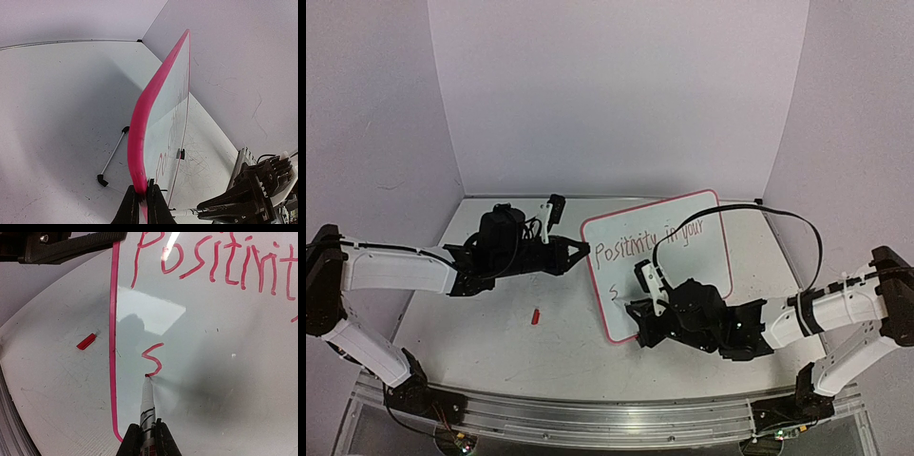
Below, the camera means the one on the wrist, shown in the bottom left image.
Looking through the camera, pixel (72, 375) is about 11 in away.
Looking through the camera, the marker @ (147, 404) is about 4 in away.
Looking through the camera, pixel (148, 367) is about 5 in away.
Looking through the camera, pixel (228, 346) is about 4 in away.
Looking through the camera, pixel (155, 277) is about 5 in away.
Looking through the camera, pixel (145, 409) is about 4 in away.
